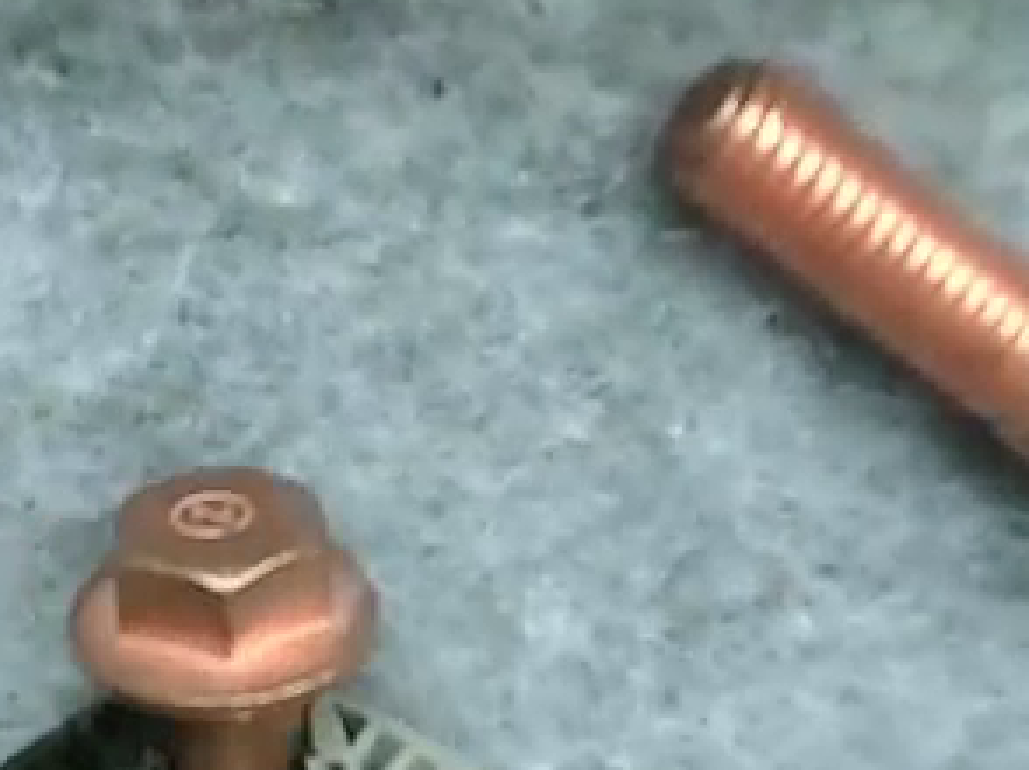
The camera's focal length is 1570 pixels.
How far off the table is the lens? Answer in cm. 10.1
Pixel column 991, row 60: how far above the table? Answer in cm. 0.0
